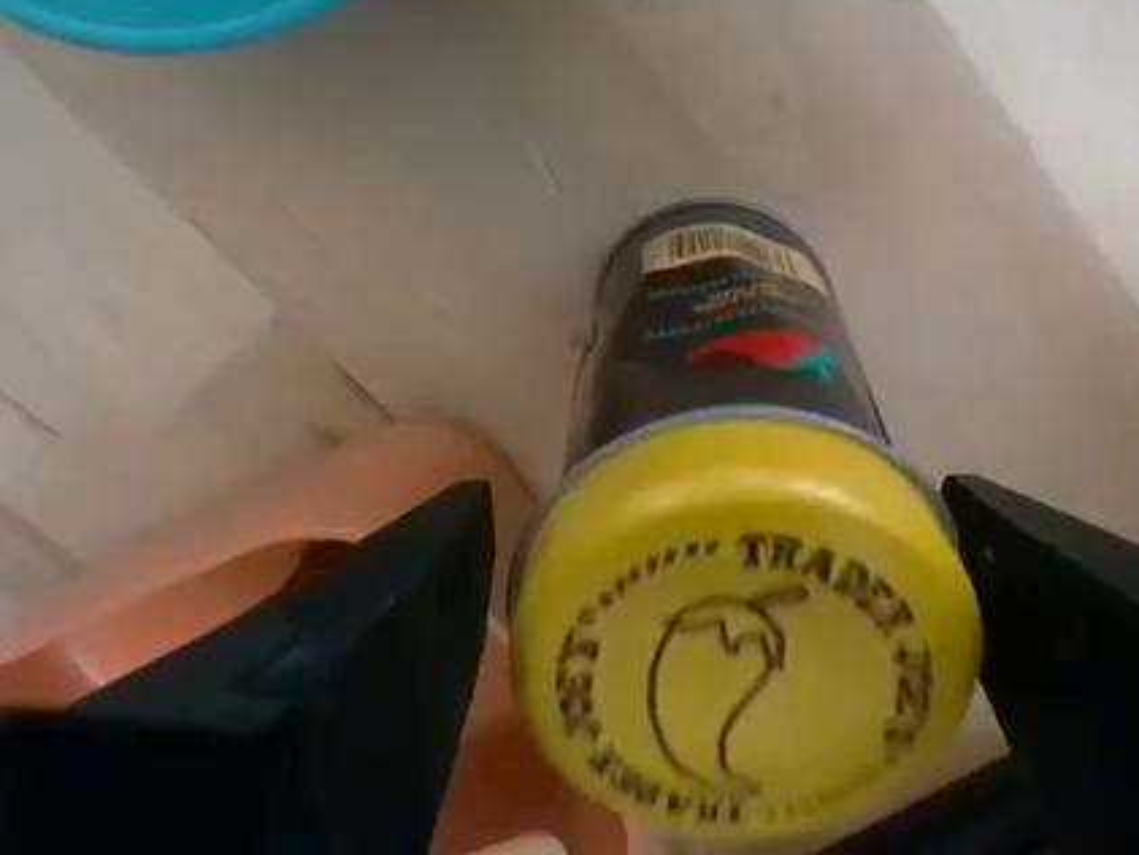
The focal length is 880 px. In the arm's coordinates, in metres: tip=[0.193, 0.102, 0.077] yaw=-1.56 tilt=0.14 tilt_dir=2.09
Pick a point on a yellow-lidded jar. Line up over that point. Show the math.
Yellow-lidded jar: at (729, 556)
Where the gripper would land: (726, 516)
Gap right in the picture ≈ 0.001 m
Gap up in the picture ≈ 0.012 m (as if seen from straight overhead; perspective puts the point's pixel below the landing spot)
Picture right, in the arm's axes = (cos(yaw), sin(yaw)) = (cos(-1.56), sin(-1.56)) = (0.011, -1.000)
Picture up, in the arm's axes = (-sin(yaw), cos(yaw)) = (1.000, 0.011)
Move = gap right × picture right + gap up × picture up = 0.001 × (0.011, -1.000) + 0.012 × (1.000, 0.011) = (0.012, -0.001) m
New position = tip + move = (0.193, 0.102) + (0.012, -0.001) = (0.205, 0.101) m
Length of the move = √(0.012² + (-0.001)²) = 0.012 m
Lined up already (within 0.02 m)? 0.012 < 0.02, so yes
